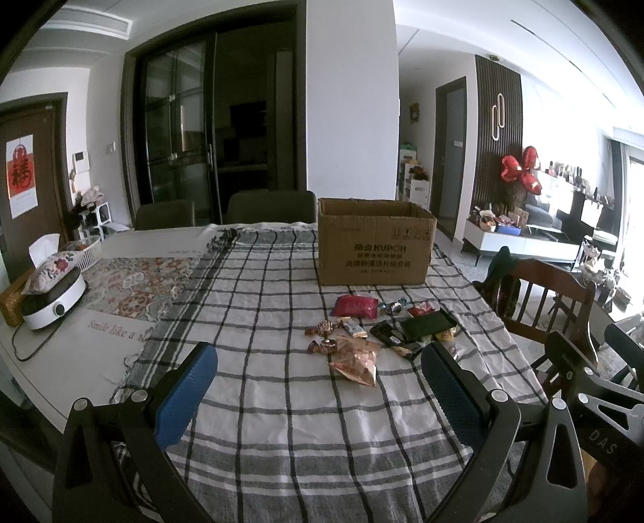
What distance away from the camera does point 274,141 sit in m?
1.596

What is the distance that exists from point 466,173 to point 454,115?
3.156 feet

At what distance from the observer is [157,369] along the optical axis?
0.298 metres

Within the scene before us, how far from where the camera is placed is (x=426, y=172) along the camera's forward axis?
342.0 centimetres

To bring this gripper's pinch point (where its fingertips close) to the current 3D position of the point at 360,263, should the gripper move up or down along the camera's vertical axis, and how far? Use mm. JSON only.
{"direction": "up", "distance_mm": 54}

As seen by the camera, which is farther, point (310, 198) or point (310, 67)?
point (310, 67)

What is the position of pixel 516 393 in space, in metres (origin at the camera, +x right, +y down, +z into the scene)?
(0.287, 0.174, 0.242)

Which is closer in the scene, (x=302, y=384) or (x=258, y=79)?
(x=302, y=384)

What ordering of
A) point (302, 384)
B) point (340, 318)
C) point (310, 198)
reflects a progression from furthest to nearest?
point (310, 198), point (340, 318), point (302, 384)

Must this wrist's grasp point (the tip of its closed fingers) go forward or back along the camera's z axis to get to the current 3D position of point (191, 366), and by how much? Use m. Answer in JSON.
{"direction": "back", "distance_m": 0.047}

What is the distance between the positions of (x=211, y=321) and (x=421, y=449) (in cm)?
38.1

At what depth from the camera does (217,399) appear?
10.60 inches

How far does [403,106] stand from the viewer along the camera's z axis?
12.228ft

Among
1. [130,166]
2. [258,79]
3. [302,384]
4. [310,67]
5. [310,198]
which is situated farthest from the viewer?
[130,166]

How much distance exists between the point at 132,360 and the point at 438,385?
42.6 cm

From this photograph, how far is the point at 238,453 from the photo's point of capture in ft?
0.676

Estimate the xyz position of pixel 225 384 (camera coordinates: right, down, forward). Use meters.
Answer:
(-0.125, 0.148, 0.292)

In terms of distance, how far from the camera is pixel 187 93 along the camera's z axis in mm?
1297

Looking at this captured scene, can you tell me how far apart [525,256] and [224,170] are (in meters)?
3.094

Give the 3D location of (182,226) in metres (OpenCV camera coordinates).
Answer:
(-0.585, -0.201, 0.933)

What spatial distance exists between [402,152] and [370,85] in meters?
2.953

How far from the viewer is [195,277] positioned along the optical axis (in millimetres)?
549

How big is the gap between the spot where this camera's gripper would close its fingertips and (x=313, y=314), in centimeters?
30.1

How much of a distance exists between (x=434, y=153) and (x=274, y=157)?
2.640 metres

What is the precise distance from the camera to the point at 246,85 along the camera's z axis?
4.427 ft

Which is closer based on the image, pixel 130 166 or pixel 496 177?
pixel 130 166

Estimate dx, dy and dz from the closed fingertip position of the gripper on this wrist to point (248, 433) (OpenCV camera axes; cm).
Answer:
(-8.0, 14.6, 10.0)
